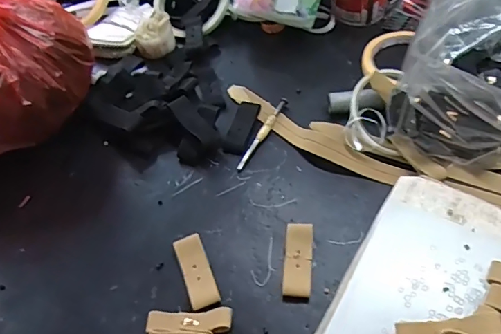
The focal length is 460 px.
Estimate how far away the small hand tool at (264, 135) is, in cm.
44.5
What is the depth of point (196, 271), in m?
0.356
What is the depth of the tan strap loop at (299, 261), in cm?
36.2
